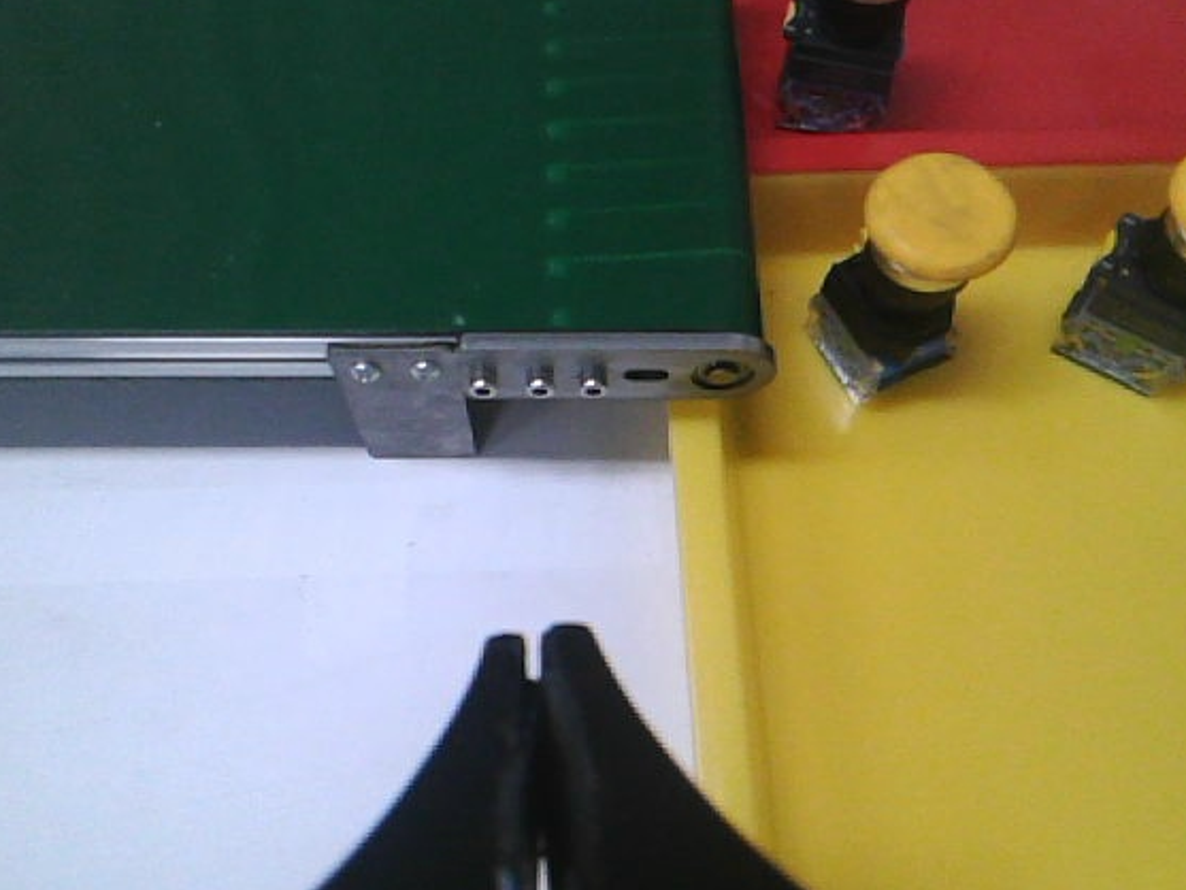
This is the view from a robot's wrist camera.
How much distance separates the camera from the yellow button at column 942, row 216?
~0.26 meters

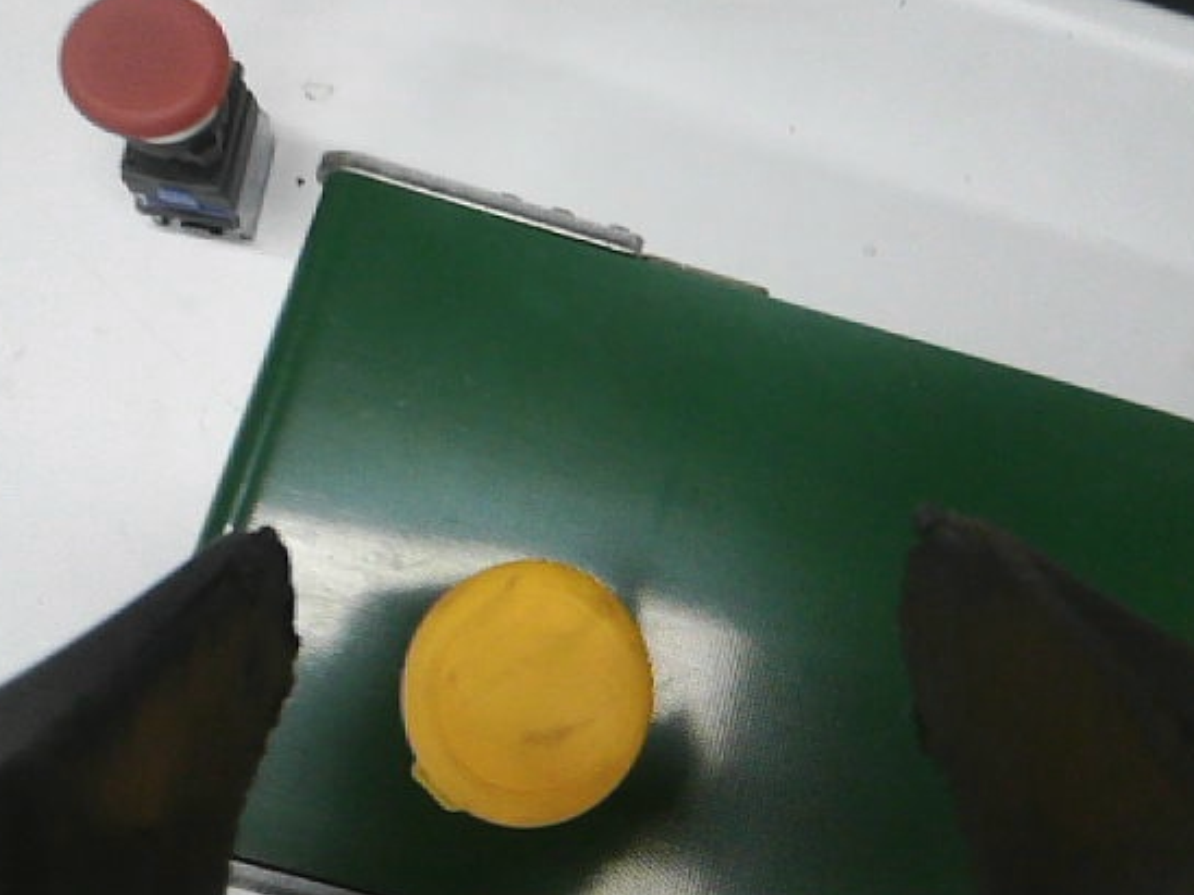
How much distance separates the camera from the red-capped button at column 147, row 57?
~0.25 meters

